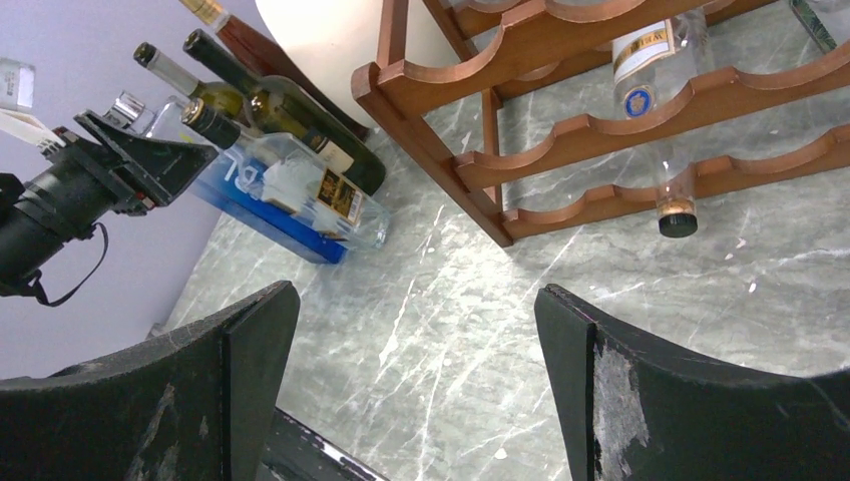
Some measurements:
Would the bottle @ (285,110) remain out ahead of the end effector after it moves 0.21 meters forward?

yep

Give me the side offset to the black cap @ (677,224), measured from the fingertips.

20.7 centimeters right, approximately.

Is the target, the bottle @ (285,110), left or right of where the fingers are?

Left, no doubt.

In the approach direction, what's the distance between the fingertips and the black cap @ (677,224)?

Something like 15.7 centimeters.

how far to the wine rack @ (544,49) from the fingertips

The gap is 18.9 centimeters.

